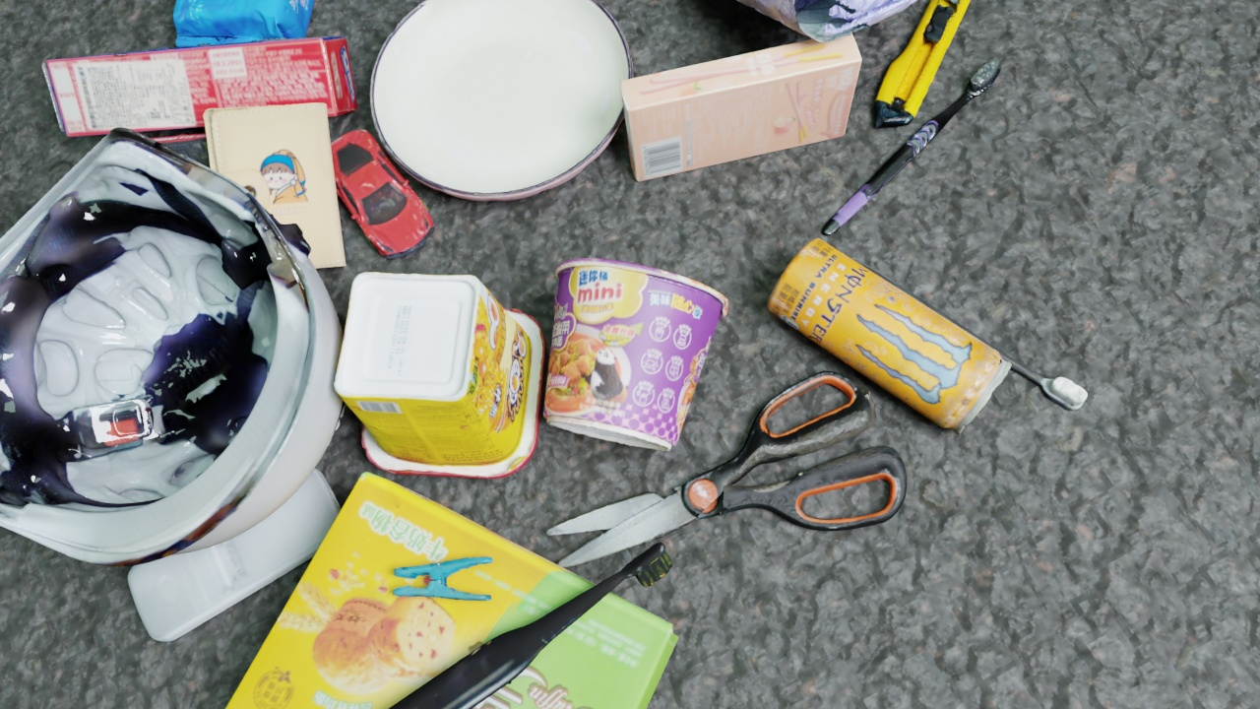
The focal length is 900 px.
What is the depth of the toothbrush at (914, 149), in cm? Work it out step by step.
Edge pixels: (826, 235), (999, 62)
Physical span across the view: about 17.4 cm
Apparent span = sqrt((999 - 826)^2 + (235 - 62)^2) = 245 px
Distance = focal length * physical span / apparent span = 900 * 17.4 / 245 = 63.9 cm
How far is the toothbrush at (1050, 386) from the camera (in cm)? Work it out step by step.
Edge pixels: (883, 309), (1083, 406)
Physical span across the view: about 14.7 cm
Apparent span = sqrt((1083 - 883)^2 + (406 - 309)^2) = 222 px
Distance = focal length * physical span / apparent span = 900 * 14.7 / 222 = 59.6 cm
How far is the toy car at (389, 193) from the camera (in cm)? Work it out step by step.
Edge pixels: (333, 141), (416, 248)
Physical span across the view: about 9.8 cm
Apparent span = sqrt((416 - 333)^2 + (248 - 141)^2) = 135 px
Distance = focal length * physical span / apparent span = 900 * 9.8 / 135 = 65.3 cm
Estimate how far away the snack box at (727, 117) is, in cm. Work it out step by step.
Edge pixels: (625, 131), (857, 79)
Physical span across the view: about 16.4 cm
Apparent span = sqrt((857 - 625)^2 + (131 - 79)^2) = 238 px
Distance = focal length * physical span / apparent span = 900 * 16.4 / 238 = 62.0 cm
